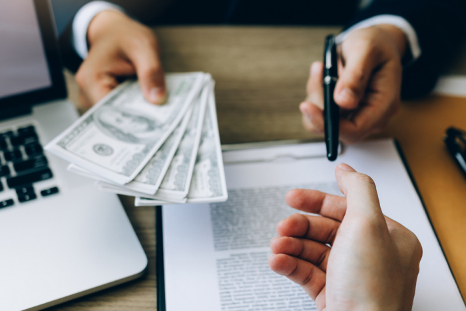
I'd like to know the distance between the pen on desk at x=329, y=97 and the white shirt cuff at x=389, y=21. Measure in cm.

Approximately 19.5 cm

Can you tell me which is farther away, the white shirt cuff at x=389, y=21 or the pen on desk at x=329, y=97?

The white shirt cuff

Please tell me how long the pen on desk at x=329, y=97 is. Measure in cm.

Approximately 12.9 cm

